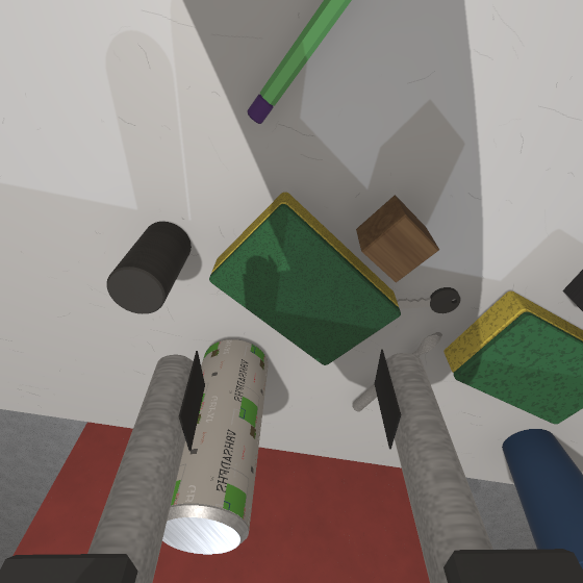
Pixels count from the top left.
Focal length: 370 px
The forward distance from the fingertips along the approach axis to the key is 12 centimeters.
In the gripper's forward direction, the gap from the tips to the drill bit measures 12 centimeters.
Measured left/right from the fingertips, the drill bit sits 7 centimeters right.
To grasp the cylinder @ (150, 269), the jaws have to slide left.
Seen from the wrist camera, the sponge @ (523, 358) is offset from the fingertips by 16 centimeters right.
